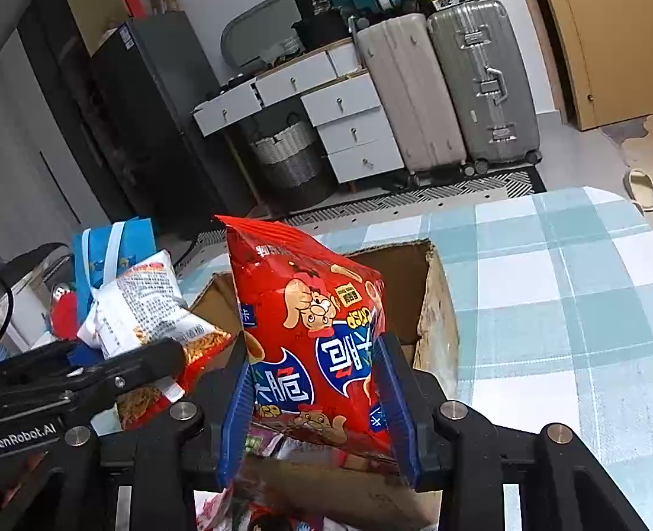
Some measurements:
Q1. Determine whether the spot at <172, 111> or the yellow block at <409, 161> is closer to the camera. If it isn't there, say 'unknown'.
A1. unknown

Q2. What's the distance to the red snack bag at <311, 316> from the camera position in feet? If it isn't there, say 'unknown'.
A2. 0.3 feet

